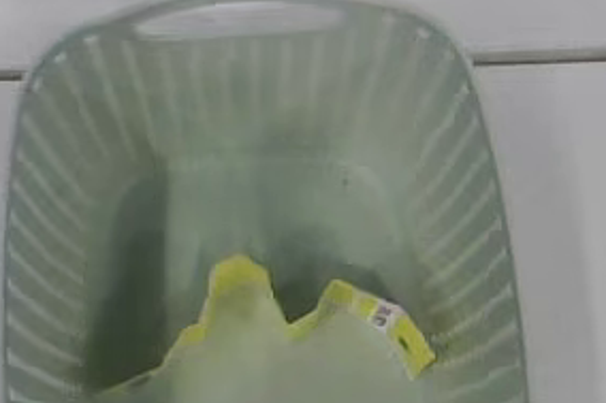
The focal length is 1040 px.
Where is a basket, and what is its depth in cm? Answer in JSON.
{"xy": [58, 355], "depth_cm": 35.7}
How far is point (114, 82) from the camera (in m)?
0.358
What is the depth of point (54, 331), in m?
0.355
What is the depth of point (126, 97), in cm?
36.9
